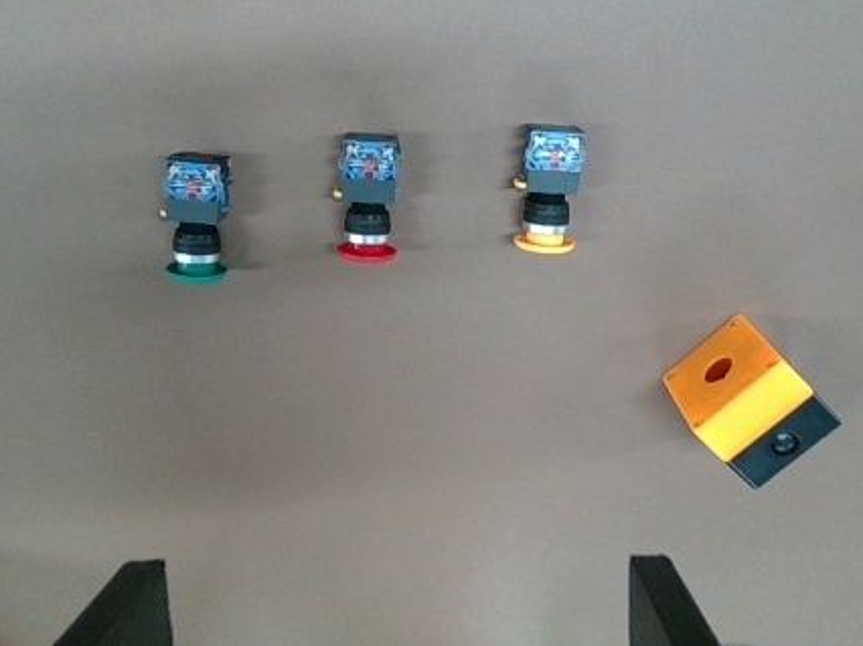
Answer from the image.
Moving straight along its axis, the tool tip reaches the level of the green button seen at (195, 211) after 326mm.
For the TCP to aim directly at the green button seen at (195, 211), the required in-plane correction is 142mm left and 69mm up.
